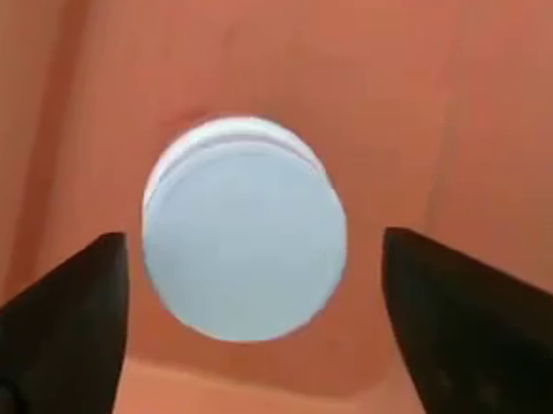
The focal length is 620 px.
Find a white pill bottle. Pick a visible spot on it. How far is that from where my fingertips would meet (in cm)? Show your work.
Where the fingertips would meet: pixel (251, 250), depth ≈ 11.0 cm
White pill bottle: pixel (245, 229), depth ≈ 10.4 cm
Forward = object depth − fingertip depth = 10.4 − 11.0 = -0.6 cm
Right of the fingertips ≈ -0.2 cm
Down from the fingertips ≈ -0.4 cm
Distance = √(forward² + right² + down²) = √((-0.6)² + (-0.2)² + (-0.4)²) = 0.7 cm
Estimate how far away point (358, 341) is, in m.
0.179
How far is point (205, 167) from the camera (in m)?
0.103
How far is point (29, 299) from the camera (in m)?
0.078
